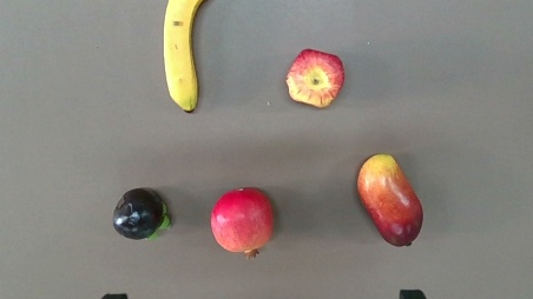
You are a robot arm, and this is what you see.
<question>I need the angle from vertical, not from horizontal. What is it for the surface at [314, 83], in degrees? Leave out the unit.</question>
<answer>85</answer>
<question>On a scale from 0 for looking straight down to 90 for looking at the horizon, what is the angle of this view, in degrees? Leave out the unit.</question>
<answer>15</answer>
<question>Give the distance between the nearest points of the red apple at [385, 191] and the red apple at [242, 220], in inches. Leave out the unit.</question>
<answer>4.2</answer>
